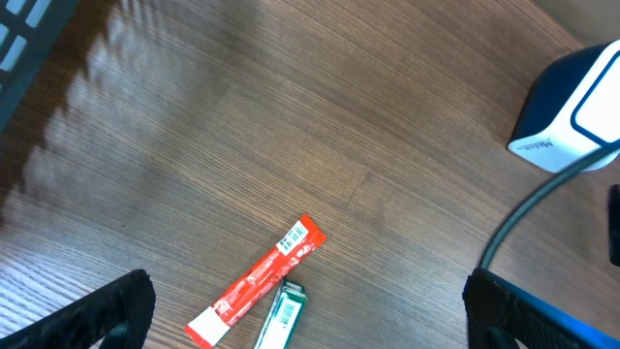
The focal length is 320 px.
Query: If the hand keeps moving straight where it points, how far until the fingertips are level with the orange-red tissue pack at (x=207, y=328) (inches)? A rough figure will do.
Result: 5 in
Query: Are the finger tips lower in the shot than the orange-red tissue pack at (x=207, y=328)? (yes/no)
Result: no
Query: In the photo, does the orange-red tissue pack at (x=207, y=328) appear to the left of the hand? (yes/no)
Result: yes
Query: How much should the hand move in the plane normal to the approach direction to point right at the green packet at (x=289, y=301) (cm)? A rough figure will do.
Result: left 2 cm; down 15 cm
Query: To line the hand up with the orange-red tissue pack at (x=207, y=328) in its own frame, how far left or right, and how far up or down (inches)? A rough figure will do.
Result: left 4 in; down 7 in
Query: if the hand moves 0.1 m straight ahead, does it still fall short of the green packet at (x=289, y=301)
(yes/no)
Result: yes
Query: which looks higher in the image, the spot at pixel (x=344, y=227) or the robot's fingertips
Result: the spot at pixel (x=344, y=227)
